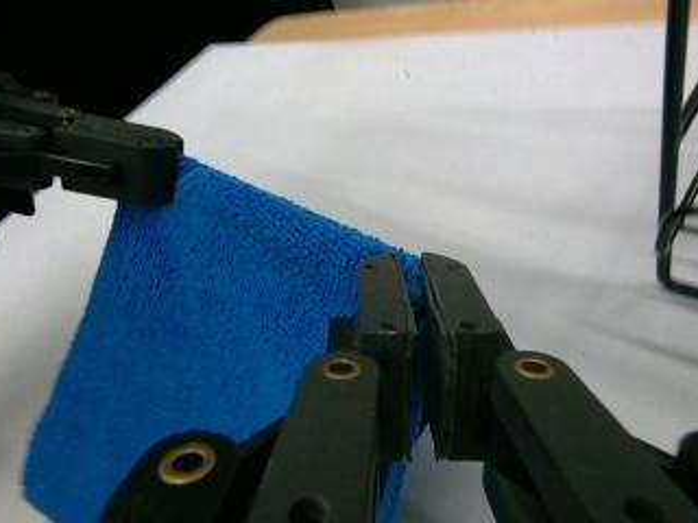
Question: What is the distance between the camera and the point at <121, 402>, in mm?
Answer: It's about 184 millimetres away.

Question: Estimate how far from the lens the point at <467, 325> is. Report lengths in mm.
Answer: The depth is 80 millimetres.

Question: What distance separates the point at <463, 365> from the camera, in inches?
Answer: Close to 3.0 inches.

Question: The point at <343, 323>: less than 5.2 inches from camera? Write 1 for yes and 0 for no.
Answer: 1

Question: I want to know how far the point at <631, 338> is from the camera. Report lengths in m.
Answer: 0.159 metres or so.

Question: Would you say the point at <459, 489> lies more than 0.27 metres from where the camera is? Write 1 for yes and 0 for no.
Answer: 0

